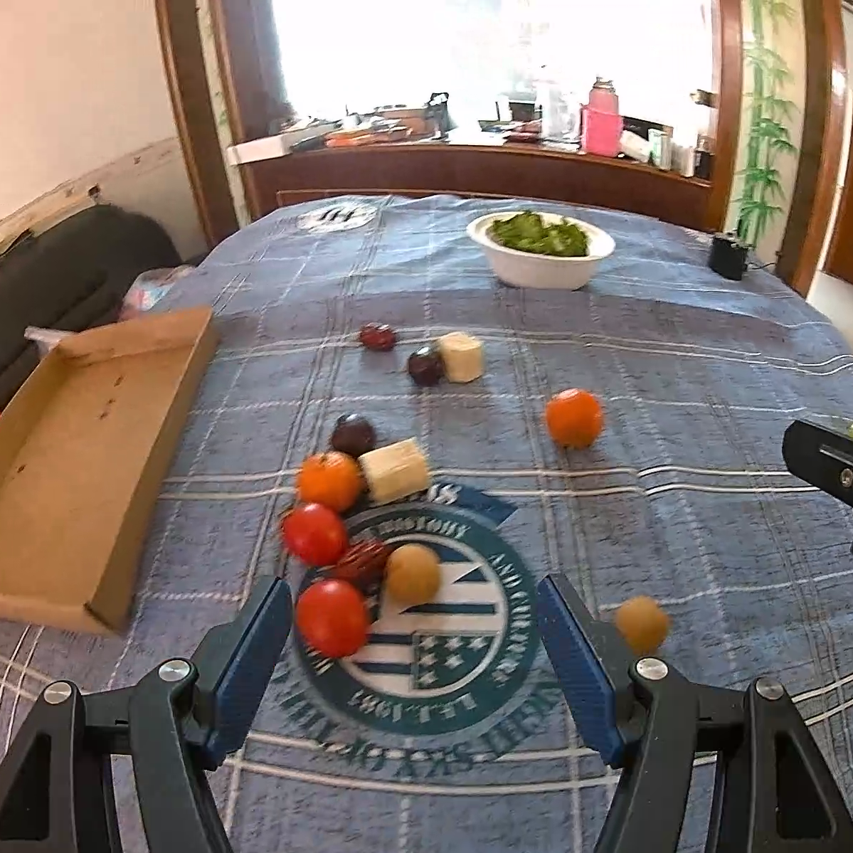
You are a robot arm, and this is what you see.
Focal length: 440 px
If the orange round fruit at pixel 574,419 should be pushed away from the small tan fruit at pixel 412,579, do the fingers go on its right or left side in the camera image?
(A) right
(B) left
(B)
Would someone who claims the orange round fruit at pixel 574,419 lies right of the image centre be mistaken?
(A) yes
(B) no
(B)
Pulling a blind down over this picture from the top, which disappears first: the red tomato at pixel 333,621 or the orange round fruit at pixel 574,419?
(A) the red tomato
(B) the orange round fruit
(B)
